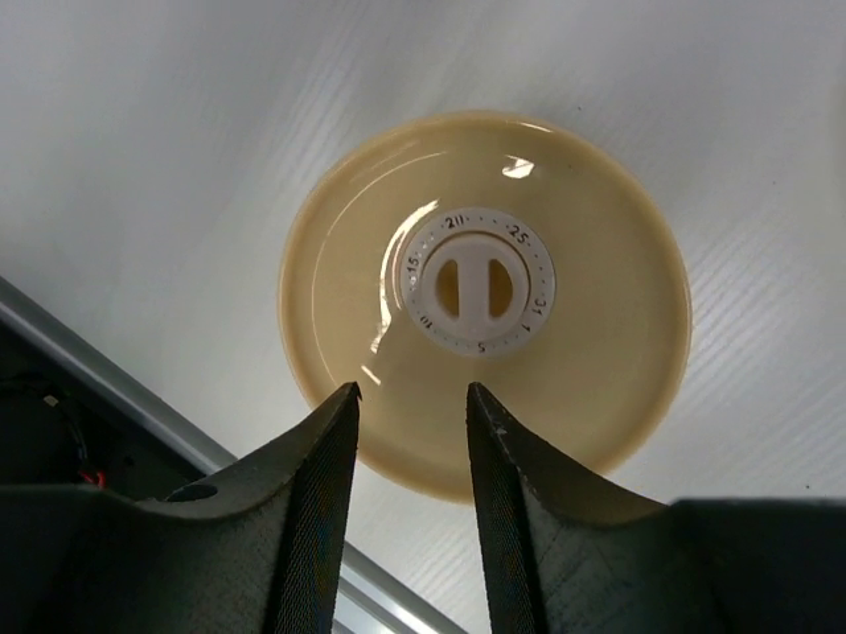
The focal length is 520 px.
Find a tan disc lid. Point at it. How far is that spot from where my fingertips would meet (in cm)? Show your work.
Where the fingertips would meet: pixel (409, 391), depth ≈ 14.9 cm
Tan disc lid: pixel (477, 245), depth ≈ 13.6 cm
Ahead = object depth - fingertip depth = 13.6 - 14.9 = -1.3 cm
Right of the fingertips ≈ 1.8 cm
Down from the fingertips ≈ -4.0 cm
Straight-line distance = √(ahead² + right² + down²) = √((-1.3)² + 1.8² + (-4.0)²) = 4.6 cm
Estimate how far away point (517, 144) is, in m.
0.125
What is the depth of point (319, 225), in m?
0.143
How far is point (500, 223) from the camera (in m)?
0.135
